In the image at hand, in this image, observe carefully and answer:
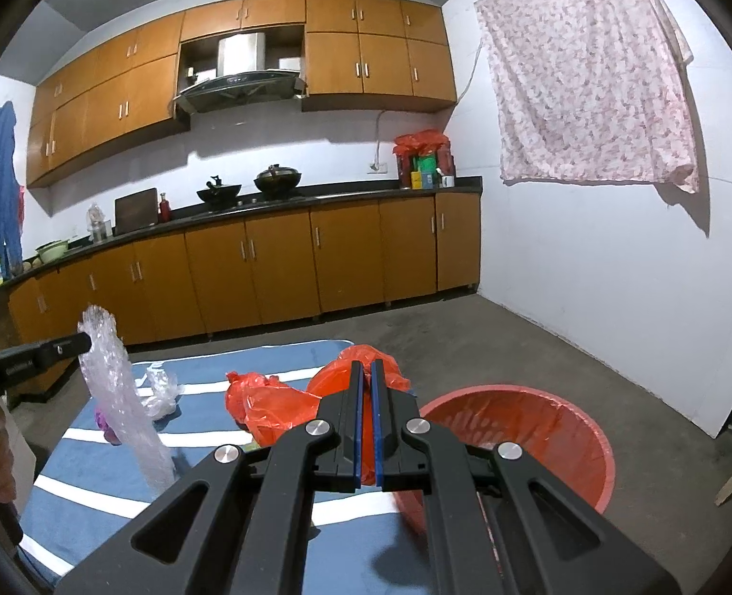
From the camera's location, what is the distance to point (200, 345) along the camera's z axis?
5.362ft

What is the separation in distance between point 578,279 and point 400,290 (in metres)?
1.102

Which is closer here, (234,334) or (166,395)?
(166,395)

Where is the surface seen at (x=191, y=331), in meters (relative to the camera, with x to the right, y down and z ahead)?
(-1.096, 0.212, 1.608)

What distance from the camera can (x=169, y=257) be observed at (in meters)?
1.437

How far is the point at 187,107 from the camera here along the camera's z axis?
4.703 ft

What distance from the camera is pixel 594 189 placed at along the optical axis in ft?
3.213

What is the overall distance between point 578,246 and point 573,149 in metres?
0.485

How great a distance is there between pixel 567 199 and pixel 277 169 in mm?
1629

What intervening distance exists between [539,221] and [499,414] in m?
1.381

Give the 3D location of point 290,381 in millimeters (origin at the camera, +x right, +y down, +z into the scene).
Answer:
(-121, 135, 450)

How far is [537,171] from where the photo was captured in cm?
129.3

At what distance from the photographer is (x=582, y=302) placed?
46.54 inches

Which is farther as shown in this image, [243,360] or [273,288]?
[273,288]

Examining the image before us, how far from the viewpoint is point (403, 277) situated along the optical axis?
1.885m

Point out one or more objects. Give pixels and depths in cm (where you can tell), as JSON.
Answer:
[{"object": "orange plastic bag", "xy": [365, 358]}, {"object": "floral cloth", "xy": [592, 90]}, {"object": "red basin", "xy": [558, 423], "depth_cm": 32.8}]

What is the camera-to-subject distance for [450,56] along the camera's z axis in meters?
1.641

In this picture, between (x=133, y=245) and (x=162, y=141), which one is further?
(x=162, y=141)
